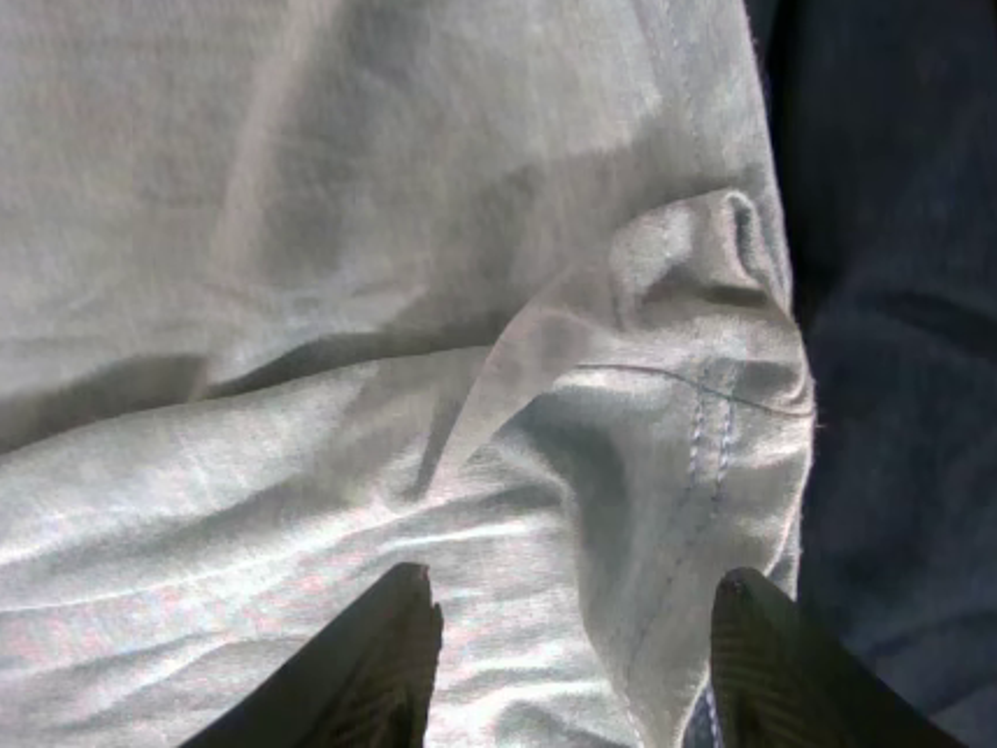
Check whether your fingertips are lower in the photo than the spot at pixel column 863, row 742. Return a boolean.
False.
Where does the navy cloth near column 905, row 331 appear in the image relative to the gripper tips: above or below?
Above.
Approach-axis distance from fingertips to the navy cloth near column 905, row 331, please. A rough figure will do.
4 cm.
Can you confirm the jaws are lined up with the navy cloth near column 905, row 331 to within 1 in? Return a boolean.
False
